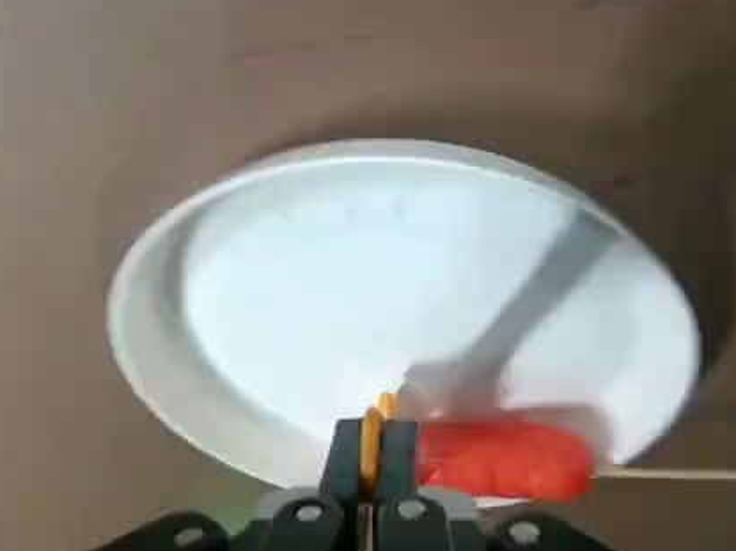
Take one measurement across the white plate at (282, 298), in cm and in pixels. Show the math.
True span ≈ 17.8 cm
Edge pixels: (108, 328), (680, 289)
Span in pixels = sqrt((680 - 108)^2 + (328 - 289)^2) = 573 px
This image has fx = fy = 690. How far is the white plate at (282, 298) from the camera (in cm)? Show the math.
Distance from the camera = focal length * true span / span in pixels = 690 * 17.8 / 573 = 21.4 cm
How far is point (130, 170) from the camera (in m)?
0.20
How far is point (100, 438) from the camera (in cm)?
30.0
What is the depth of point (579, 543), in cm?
10.1
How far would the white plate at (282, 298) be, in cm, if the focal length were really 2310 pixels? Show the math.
Distance from the camera = focal length * true span / span in pixels = 2310 * 17.8 / 573 = 71.8 cm
